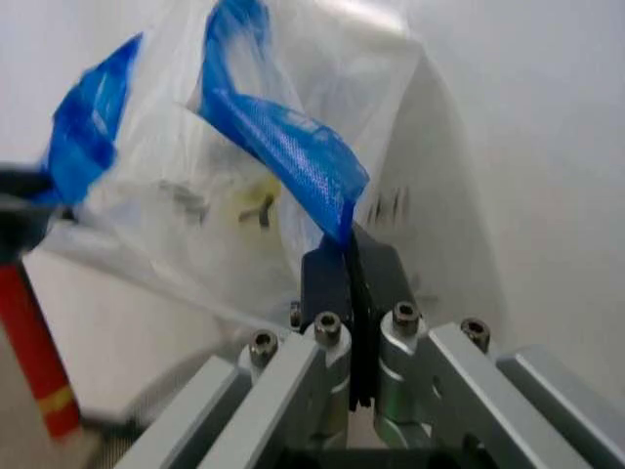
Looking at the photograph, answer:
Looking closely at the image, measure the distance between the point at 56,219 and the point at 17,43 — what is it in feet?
1.71

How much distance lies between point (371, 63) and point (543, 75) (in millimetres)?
158

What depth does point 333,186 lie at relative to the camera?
118mm

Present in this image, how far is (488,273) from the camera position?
13.61 inches

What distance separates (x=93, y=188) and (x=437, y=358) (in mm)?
275

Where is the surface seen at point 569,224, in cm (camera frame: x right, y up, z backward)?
(25.8, 0.9, -30.9)

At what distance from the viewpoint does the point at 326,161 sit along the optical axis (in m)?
0.12

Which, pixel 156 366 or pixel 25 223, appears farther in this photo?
pixel 156 366

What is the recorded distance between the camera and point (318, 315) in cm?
9.3

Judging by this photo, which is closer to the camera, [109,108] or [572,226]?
[109,108]

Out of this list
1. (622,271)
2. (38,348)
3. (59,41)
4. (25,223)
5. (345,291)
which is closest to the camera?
(345,291)

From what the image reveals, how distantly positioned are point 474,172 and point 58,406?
1069 millimetres

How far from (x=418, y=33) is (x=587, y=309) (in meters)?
0.27

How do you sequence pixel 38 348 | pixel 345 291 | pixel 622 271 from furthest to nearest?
pixel 38 348 > pixel 622 271 > pixel 345 291

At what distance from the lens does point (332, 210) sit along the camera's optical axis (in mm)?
119

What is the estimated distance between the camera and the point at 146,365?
0.66 metres

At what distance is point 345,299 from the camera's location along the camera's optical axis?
10.0cm

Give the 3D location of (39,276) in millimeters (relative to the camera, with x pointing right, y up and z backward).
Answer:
(-641, -71, -748)

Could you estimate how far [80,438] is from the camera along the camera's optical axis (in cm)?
83.1

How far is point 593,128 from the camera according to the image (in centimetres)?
28.5

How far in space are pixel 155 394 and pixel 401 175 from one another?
0.61 meters

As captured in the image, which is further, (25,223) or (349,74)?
(349,74)

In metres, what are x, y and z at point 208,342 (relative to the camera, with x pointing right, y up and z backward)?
(-0.177, -0.141, -0.561)
